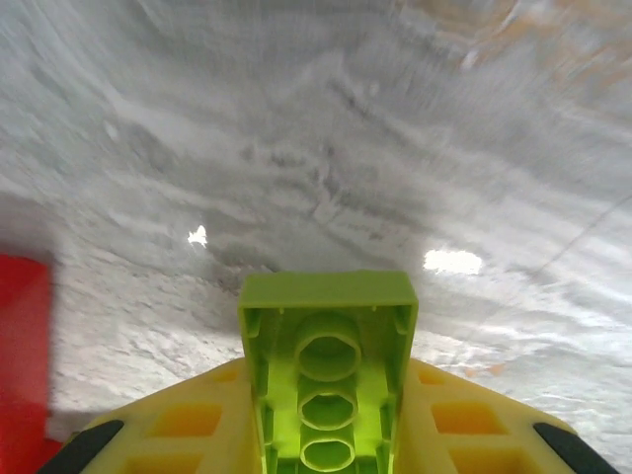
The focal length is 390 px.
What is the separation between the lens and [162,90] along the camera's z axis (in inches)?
2.94

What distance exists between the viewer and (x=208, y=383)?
0.08m

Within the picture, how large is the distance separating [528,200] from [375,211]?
3.5 centimetres

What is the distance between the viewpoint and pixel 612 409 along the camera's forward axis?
0.396ft

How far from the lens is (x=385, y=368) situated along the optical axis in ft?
0.27

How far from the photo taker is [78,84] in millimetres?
74

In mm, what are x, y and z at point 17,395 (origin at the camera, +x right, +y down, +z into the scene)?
(-73, 38, 92)

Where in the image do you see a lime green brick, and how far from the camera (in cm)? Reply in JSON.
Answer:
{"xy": [326, 296], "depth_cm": 6.8}

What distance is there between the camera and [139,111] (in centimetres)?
7.6

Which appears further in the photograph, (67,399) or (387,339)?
(67,399)

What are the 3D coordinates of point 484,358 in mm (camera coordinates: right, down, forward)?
(46, 35, 110)

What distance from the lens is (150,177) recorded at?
0.271 feet

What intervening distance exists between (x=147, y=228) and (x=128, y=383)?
0.172 ft

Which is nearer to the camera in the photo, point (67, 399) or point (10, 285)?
point (10, 285)

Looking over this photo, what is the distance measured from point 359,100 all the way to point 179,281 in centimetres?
6.0

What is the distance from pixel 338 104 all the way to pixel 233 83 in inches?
0.81

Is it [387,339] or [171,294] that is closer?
[387,339]

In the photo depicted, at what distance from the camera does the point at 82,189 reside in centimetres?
8.4
